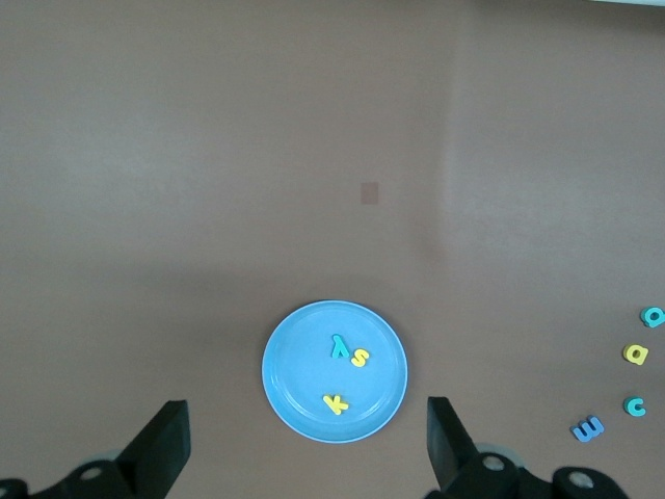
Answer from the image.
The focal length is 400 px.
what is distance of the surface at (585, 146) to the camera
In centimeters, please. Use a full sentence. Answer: The camera sees the surface at (585, 146) at a depth of 52.9 centimetres.
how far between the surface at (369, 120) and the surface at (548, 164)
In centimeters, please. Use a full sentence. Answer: The distance separating the surface at (369, 120) and the surface at (548, 164) is roughly 24.6 centimetres.
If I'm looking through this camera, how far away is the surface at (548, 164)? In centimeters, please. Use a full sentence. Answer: The estimated depth of the surface at (548, 164) from the camera is 53.3 centimetres.
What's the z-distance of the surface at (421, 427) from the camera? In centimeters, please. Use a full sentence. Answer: Measured from the camera, the surface at (421, 427) is 56.5 centimetres away.
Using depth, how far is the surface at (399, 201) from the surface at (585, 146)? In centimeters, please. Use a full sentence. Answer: The Euclidean distance from the surface at (399, 201) to the surface at (585, 146) measures 25.5 centimetres.
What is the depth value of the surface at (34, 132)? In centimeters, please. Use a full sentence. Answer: The surface at (34, 132) sits 57.4 centimetres from the camera.
